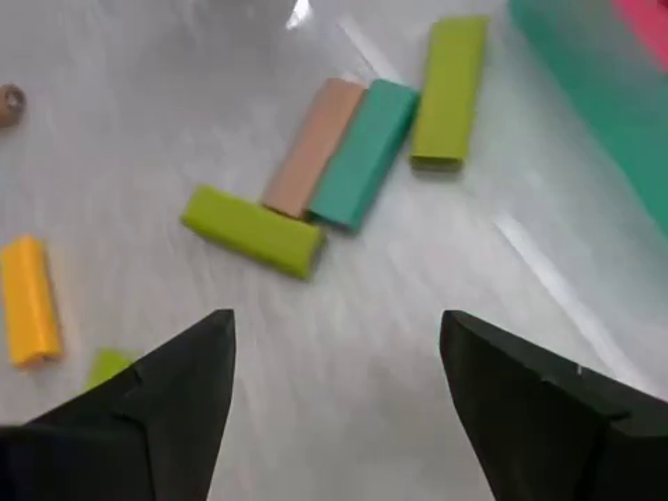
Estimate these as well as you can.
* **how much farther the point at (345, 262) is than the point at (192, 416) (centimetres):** 15.3
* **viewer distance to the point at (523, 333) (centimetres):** 19.5
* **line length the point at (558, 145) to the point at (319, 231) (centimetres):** 11.5
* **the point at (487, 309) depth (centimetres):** 20.1
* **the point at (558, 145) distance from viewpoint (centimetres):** 21.2
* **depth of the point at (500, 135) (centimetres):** 22.0
